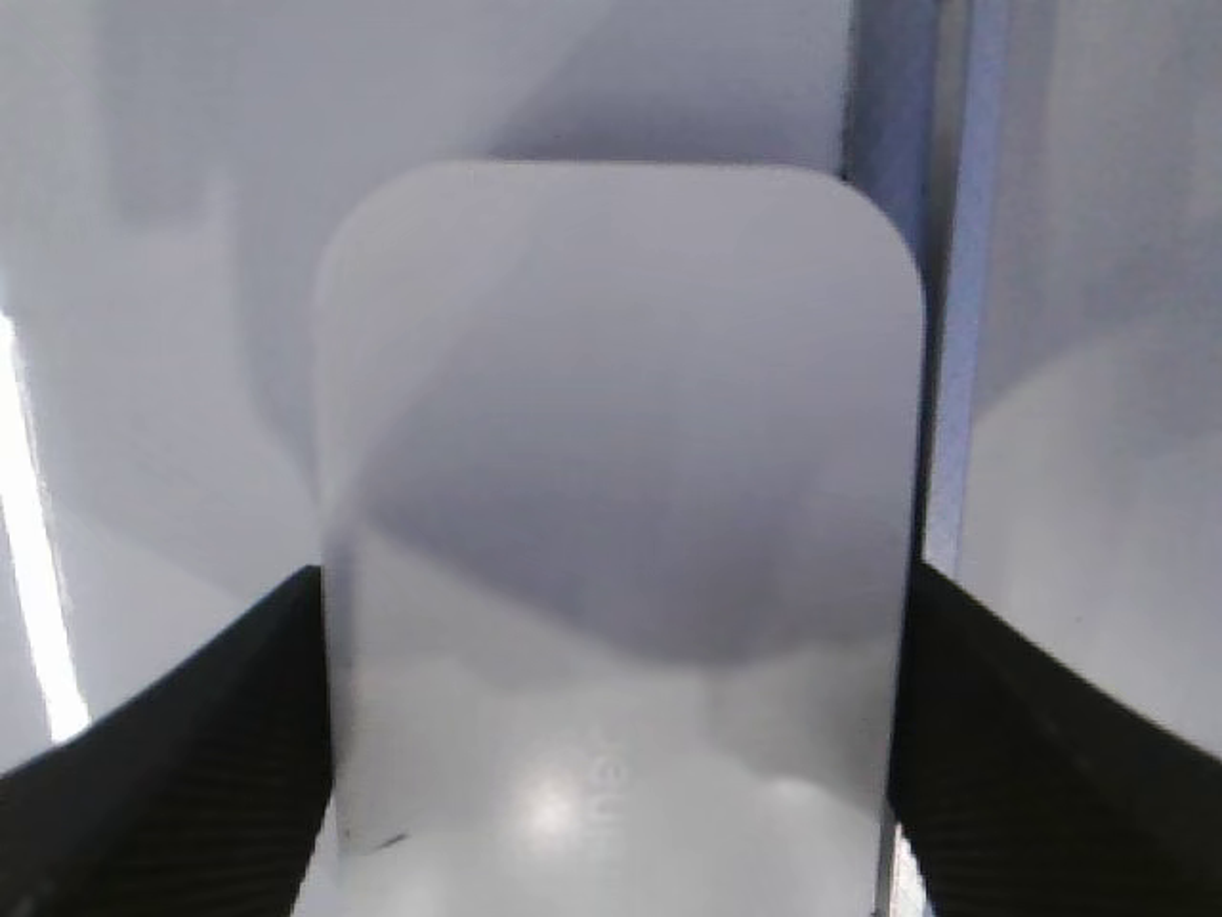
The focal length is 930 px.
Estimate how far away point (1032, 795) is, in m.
0.08
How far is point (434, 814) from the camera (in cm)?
10.5
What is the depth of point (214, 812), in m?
0.08
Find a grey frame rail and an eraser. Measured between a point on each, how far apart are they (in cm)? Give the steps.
Grey frame rail: at (969, 287), depth ~ 12.7 cm
Eraser: at (611, 440), depth ~ 9.8 cm
Offset in the image plane ~ 5.2 cm
Depth offset = 12.7 - 9.8 = 2.9 cm
Straight-line distance = sqrt(offset in the image plane**2 + depth offset**2) = sqrt(5.2**2 + 2.9**2) = 6.0 cm
